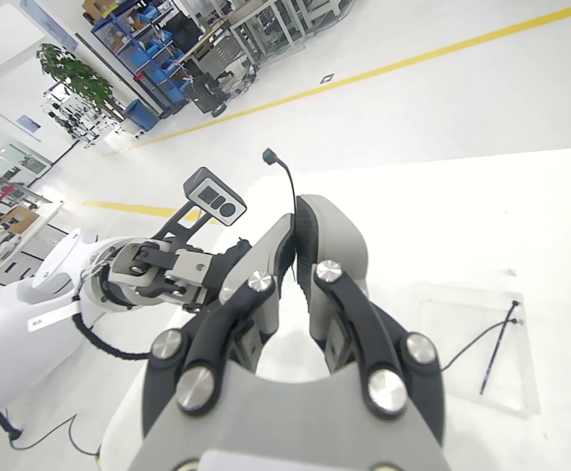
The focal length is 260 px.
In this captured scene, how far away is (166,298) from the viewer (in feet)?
0.673

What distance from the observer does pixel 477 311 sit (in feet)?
0.891

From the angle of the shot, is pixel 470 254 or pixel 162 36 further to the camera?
pixel 162 36

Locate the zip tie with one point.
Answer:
(288, 180)

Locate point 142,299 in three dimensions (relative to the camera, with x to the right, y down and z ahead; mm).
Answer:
(-123, 54, 229)

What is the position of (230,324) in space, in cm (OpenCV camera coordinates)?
(-1.6, 2.5, 7.7)

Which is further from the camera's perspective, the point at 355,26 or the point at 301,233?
the point at 355,26

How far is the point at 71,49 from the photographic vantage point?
4.067m

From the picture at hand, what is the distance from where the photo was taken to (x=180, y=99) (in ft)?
14.906

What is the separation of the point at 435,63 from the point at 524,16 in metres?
0.523

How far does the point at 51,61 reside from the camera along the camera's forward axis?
404.7 centimetres

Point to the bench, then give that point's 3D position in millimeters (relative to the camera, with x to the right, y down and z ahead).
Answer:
[476, 203], at (259, -44, 329)

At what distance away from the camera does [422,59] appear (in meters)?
1.715

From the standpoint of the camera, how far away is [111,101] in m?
4.664

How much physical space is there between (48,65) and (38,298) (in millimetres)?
6069

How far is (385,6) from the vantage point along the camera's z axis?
248.4 cm

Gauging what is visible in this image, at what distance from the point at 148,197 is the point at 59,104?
14.676 ft

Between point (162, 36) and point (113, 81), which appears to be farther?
point (113, 81)

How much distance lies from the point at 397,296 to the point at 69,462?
7.194 feet
